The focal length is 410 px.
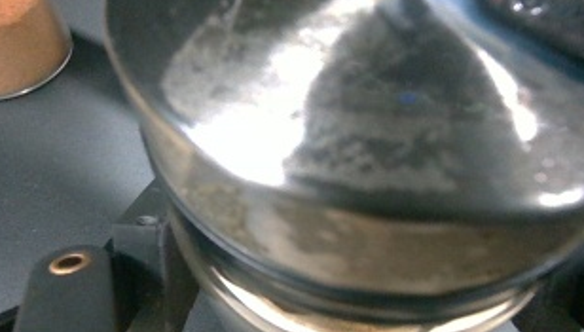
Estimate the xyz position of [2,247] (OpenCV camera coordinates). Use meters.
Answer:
(-0.128, 0.036, 0.185)

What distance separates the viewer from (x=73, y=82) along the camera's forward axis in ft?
0.774

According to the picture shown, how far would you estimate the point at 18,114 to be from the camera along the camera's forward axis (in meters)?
0.222

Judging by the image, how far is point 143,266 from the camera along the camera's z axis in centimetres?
7.2

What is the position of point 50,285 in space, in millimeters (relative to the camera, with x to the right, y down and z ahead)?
(-34, 17, 60)

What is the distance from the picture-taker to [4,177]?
203 millimetres

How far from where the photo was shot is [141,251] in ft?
0.235

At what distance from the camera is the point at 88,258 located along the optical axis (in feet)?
0.215

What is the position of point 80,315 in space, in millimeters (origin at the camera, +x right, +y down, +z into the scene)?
(-28, 20, 55)

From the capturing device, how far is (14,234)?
7.38 inches

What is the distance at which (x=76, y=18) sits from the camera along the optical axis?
268 millimetres

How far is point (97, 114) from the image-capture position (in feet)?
0.731
